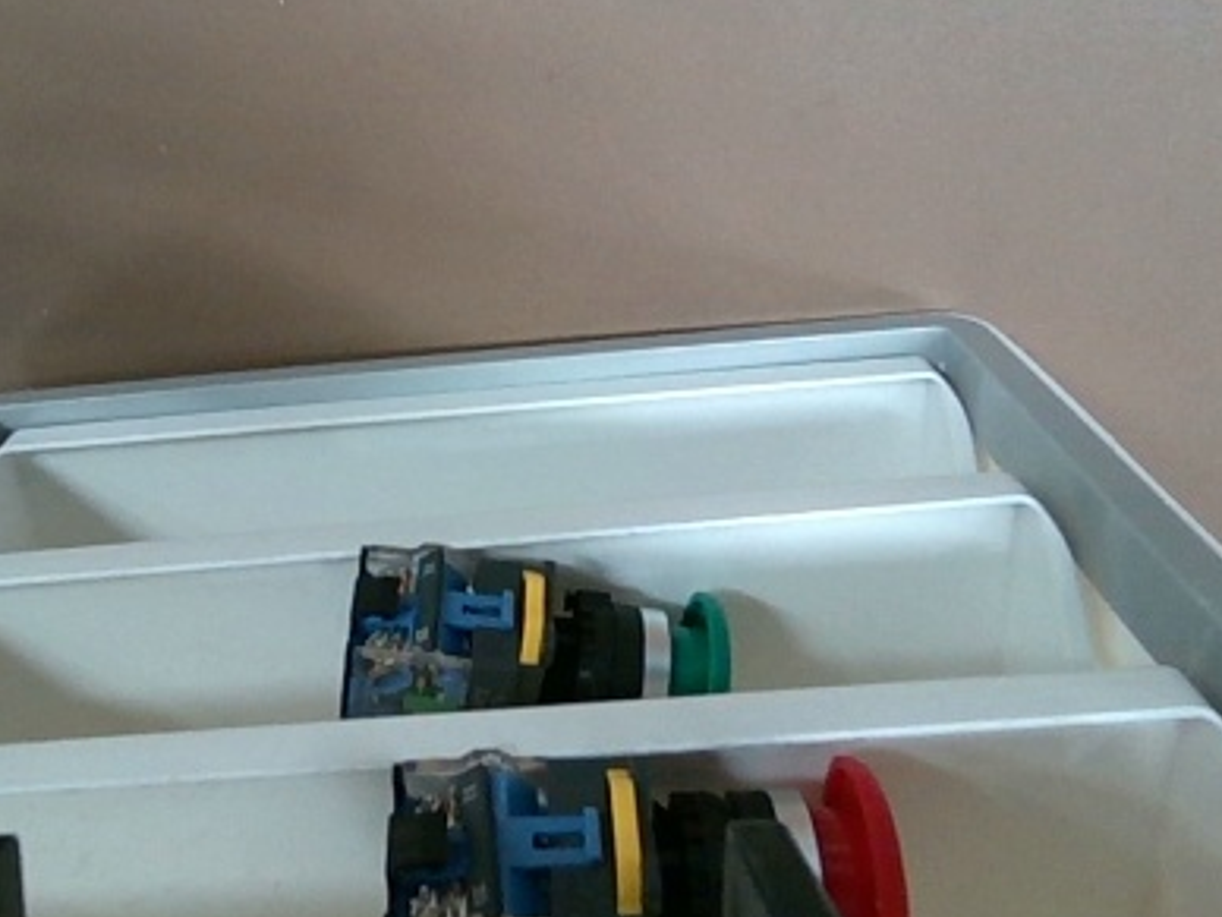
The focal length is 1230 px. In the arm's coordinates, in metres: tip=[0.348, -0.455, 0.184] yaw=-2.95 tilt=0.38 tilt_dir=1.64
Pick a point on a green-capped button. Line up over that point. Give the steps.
Green-capped button: at (527, 638)
Spot straight below the gripper: (380, 859)
Error right in the image ~ 0.021 m
Error up in the image ~ -0.020 m, ignoring height (the point only appears above the landing spot because of the viewpoint)
Image right, in the arm's axes = (cos(yaw), sin(yaw)) = (cos(-2.95), sin(-2.95)) = (-0.982, -0.190)
Image up, in the arm's axes = (-sin(yaw), cos(yaw)) = (0.190, -0.982)
Move = error right * image right + error up * image up = 0.021 * (-0.982, -0.190) + (-0.020) * (0.190, -0.982) = (-0.024, 0.016) m
Target = tip + move = (0.348, -0.455) + (-0.024, 0.016) = (0.324, -0.439) m
Length of the move = sqrt((-0.024)**2 + 0.016**2) = 0.029 m
Lined up to begin with (within 0.02 m)? 0.029 >= 0.02, so no
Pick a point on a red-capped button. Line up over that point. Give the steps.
Red-capped button: at (653, 893)
Spot straight below the gripper: (380, 859)
Error right in the image ~ 0.038 m
Error up in the image ~ -0.014 m
Image right, in the arm's axes = (cos(yaw), sin(yaw)) = (cos(-2.95), sin(-2.95)) = (-0.982, -0.190)
Image up, in the arm's axes = (-sin(yaw), cos(yaw)) = (0.190, -0.982)
Move = error right * image right + error up * image up = 0.038 * (-0.982, -0.190) + (-0.014) * (0.190, -0.982) = (-0.040, 0.007) m
Target = tip + move = (0.348, -0.455) + (-0.040, 0.007) = (0.308, -0.448) m
Length of the move = sqrt((-0.040)**2 + 0.007**2) = 0.041 m
Lined up to begin with (within 0.02 m)? 0.041 >= 0.02, so no
